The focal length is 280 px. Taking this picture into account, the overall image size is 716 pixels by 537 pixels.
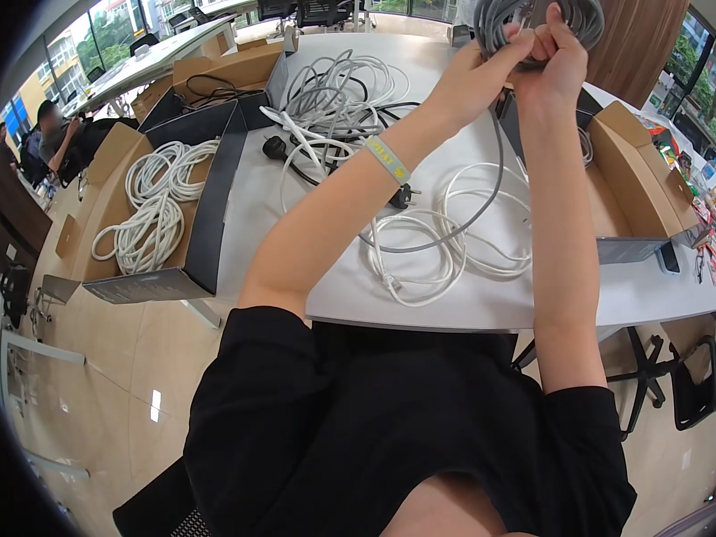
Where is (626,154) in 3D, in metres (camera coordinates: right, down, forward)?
(0.526, -0.219, 0.310)

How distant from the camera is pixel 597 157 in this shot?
0.371 meters

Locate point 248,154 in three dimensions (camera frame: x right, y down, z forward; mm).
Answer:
(-196, -192, 422)

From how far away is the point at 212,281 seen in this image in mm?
312

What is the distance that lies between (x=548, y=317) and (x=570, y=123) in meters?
0.193

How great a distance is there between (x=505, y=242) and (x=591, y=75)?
177.4cm

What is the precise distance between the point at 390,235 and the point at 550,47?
28.0 cm

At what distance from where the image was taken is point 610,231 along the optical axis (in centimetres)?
31.0

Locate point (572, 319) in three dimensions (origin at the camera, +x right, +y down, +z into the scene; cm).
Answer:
(20.9, 5.5, 20.8)

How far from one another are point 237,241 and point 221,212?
59mm

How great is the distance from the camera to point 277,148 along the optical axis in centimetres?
39.7

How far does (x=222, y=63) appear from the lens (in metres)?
0.607

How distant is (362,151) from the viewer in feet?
0.709

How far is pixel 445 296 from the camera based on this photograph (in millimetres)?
309

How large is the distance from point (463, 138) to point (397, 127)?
274 mm

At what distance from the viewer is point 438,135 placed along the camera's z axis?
0.189 metres

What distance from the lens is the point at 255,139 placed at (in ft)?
1.441
